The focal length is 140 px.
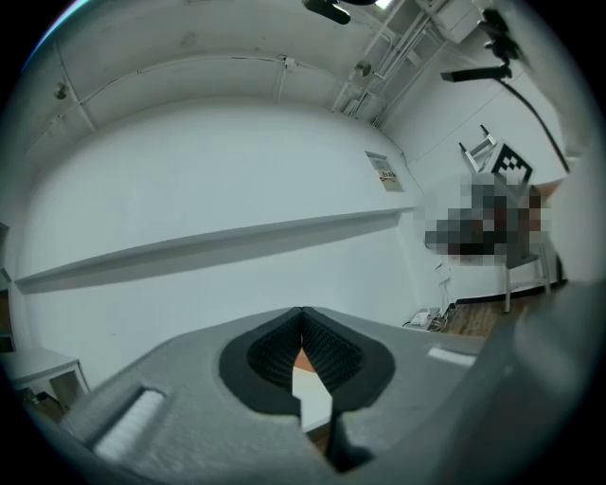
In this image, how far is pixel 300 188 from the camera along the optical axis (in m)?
0.910

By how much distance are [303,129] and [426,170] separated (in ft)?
5.496

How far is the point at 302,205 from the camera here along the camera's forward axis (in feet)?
2.886

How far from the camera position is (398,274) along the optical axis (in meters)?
1.213

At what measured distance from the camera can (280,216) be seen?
0.808m

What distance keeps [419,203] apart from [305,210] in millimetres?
1647

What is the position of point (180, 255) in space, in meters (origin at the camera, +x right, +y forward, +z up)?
(-0.738, 0.704, -0.084)

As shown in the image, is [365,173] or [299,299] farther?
[365,173]

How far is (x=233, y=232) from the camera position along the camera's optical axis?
75.6 cm

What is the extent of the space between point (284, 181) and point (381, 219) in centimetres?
102.3

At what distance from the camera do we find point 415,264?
4.294ft

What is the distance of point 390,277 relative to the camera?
117.0 centimetres

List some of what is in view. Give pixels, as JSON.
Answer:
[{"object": "orange box", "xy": [303, 361]}]

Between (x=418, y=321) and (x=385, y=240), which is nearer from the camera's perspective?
(x=418, y=321)

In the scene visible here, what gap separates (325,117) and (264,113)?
2.336 feet

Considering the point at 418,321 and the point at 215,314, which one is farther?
the point at 418,321

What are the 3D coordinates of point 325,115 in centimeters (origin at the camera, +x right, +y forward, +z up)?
(26.3, 136.4, 150.5)

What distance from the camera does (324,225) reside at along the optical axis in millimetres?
1081
